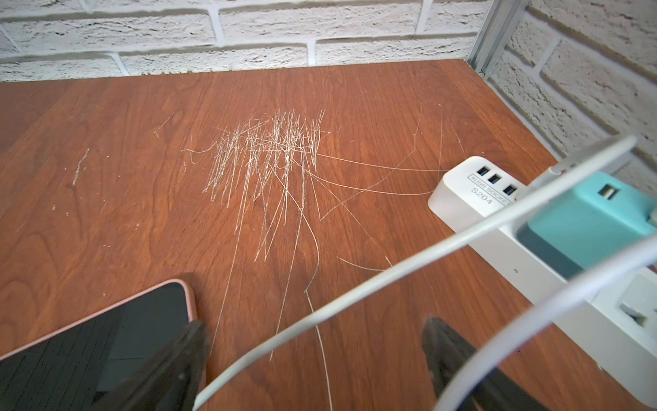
(1) The spot at (342, 263): less than 70 mm from camera?
Solution: No
(2) How far away does the spot at (460, 378) sit from the point where this was shot?
Solution: 72 mm
(3) the depth at the spot at (487, 319)?
Solution: 152 mm
(4) Where along the depth axis is the spot at (538, 389), counting from the camera?
Solution: 131 mm
(5) How far away from the viewer does the spot at (528, 60) sit?
Solution: 305 mm
(6) The spot at (528, 60) and the spot at (110, 362): distance?
Solution: 515 mm
(7) what depth is the spot at (397, 258) at
Solution: 178 mm
